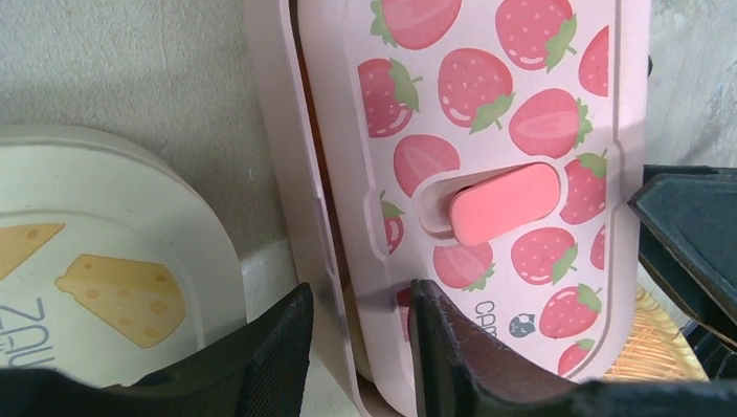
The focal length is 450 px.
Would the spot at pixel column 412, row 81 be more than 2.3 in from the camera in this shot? yes
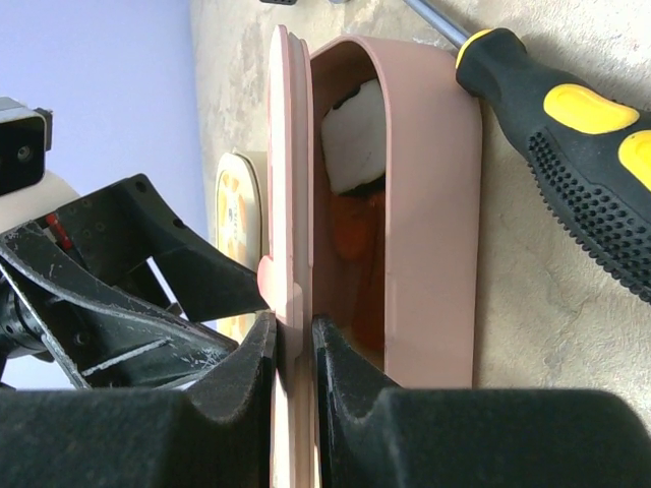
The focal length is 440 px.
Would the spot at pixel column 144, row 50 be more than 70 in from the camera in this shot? no
